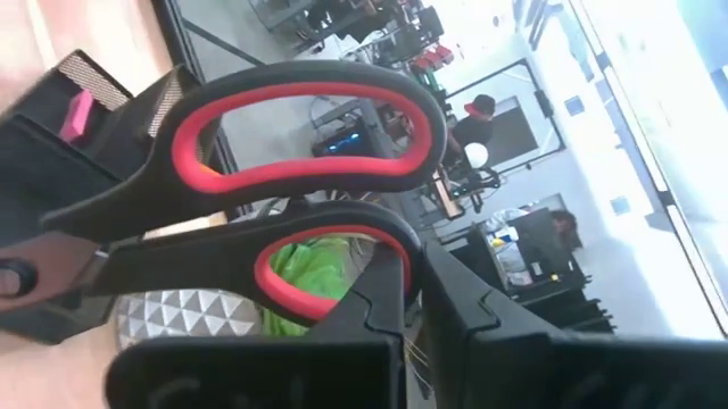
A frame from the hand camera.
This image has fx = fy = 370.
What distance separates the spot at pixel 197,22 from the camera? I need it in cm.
219 centimetres.
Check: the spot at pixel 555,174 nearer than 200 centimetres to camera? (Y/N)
N.
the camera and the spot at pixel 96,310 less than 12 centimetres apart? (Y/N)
N.
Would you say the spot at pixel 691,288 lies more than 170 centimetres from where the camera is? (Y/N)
Y.
